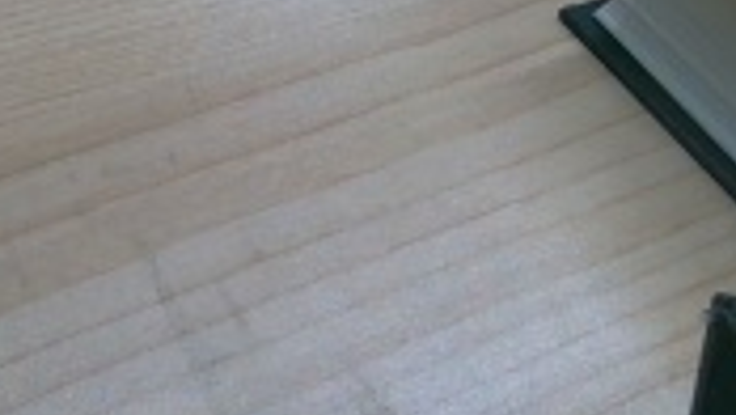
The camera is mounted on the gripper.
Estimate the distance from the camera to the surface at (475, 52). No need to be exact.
Approximately 180 mm
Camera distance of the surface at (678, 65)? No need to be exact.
Approximately 177 mm
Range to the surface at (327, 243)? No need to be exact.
Approximately 148 mm
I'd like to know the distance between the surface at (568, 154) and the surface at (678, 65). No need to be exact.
Approximately 26 mm
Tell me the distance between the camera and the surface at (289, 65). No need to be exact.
Approximately 169 mm
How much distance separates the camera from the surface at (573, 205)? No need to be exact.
Approximately 164 mm
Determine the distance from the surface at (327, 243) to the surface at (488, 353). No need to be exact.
Approximately 30 mm
